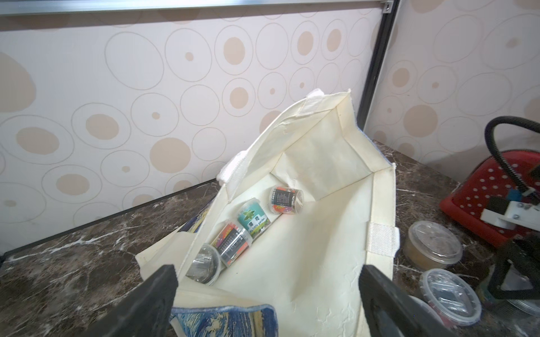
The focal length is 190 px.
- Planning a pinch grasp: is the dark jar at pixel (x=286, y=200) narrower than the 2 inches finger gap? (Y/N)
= N.
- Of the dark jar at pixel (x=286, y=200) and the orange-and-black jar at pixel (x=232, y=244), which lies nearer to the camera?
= orange-and-black jar
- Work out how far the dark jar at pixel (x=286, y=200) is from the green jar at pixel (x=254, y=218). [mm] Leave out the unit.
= 83
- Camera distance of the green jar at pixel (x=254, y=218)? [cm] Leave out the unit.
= 40.5
